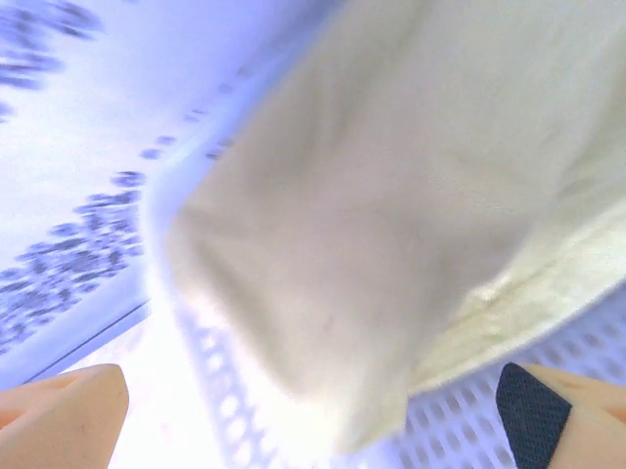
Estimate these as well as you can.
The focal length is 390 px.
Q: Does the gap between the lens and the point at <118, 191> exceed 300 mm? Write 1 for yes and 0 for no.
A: 0
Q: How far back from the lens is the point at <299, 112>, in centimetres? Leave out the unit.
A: 21.4
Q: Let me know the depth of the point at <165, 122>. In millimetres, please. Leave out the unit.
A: 206
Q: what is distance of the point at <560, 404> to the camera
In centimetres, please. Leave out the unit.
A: 7.3
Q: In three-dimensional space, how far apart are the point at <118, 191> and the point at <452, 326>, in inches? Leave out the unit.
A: 8.5
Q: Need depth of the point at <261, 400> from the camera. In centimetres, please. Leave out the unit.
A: 26.5
